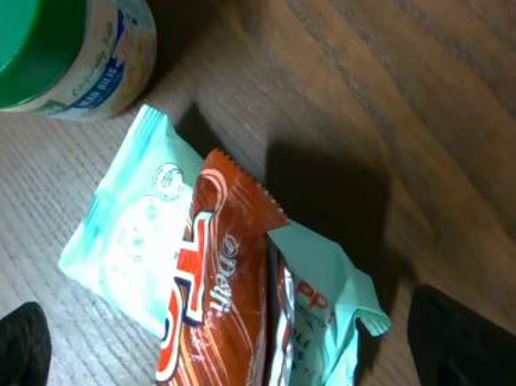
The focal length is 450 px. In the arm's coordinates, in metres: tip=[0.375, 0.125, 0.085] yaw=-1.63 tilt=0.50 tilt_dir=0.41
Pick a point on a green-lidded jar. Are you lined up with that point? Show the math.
Green-lidded jar: at (9, 25)
Spot straight below the gripper: (249, 289)
Gap right in the image ≈ -0.061 m
Gap up in the image ≈ 0.073 m
Image right, in the arm's axes = (cos(yaw), sin(yaw)) = (cos(-1.63), sin(-1.63)) = (-0.059, -0.998)
Image up, in the arm's axes = (-sin(yaw), cos(yaw)) = (0.998, -0.059)
Move = gap right * image right + gap up * image up = -0.061 * (-0.059, -0.998) + 0.073 * (0.998, -0.059) = (0.076, 0.057) m
Target = tip + move = (0.375, 0.125) + (0.076, 0.057) = (0.451, 0.182) m
Length of the move = sqrt(0.076^2 + 0.057^2) = 0.095 m
Lined up (within 0.02 m)? 0.095 >= 0.02, so no
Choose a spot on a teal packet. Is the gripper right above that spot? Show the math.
Teal packet: at (117, 258)
Spot straight below the gripper: (249, 289)
Gap right in the image ≈ -0.062 m
Gap up in the image ≈ -0.002 m
Image right, in the arm's axes = (cos(yaw), sin(yaw)) = (cos(-1.63), sin(-1.63)) = (-0.059, -0.998)
Image up, in the arm's axes = (-sin(yaw), cos(yaw)) = (0.998, -0.059)
Move = gap right * image right + gap up * image up = -0.062 * (-0.059, -0.998) + (-0.002) * (0.998, -0.059) = (0.002, 0.062) m
Target = tip + move = (0.375, 0.125) + (0.002, 0.062) = (0.377, 0.187) m
Length of the move = sqrt(0.002^2 + 0.062^2) = 0.062 m
Lined up (within 0.02 m)? 0.062 >= 0.02, so no
